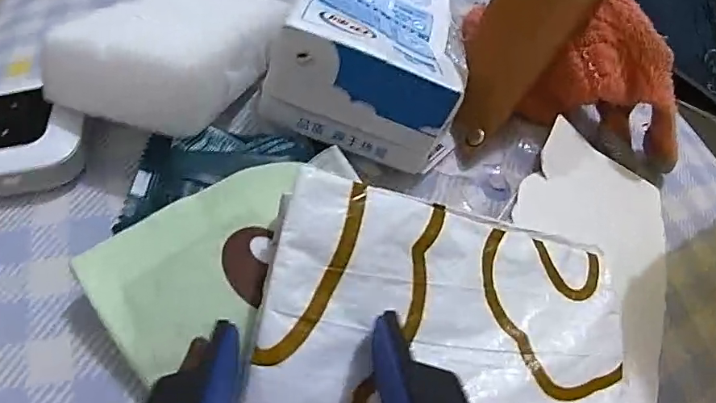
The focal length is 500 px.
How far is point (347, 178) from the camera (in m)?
0.14
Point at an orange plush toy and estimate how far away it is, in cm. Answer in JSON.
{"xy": [617, 65], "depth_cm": 19.2}
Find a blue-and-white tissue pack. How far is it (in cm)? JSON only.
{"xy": [366, 76], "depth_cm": 15.9}
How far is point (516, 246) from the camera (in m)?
0.15
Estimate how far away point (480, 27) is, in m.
0.22
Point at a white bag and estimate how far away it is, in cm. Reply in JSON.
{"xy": [509, 309], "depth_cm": 13.7}
